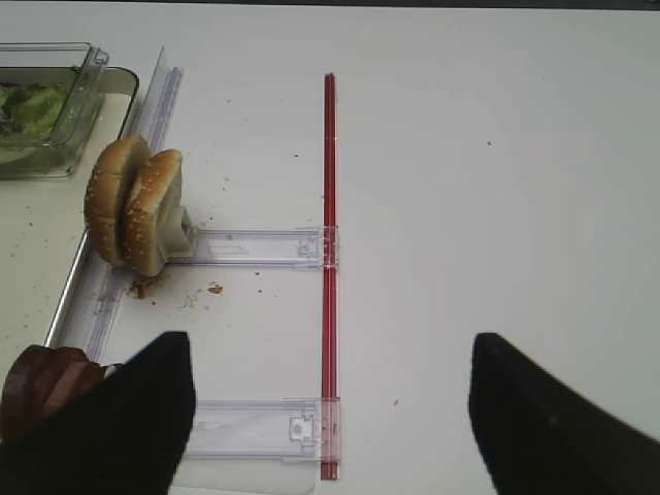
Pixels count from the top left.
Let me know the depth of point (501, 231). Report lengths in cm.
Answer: 39.3 cm
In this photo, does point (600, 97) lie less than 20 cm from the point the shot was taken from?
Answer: Nope
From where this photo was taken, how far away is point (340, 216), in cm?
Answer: 40.4 cm
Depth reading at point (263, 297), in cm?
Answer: 36.7 cm
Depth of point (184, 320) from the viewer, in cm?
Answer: 35.8 cm
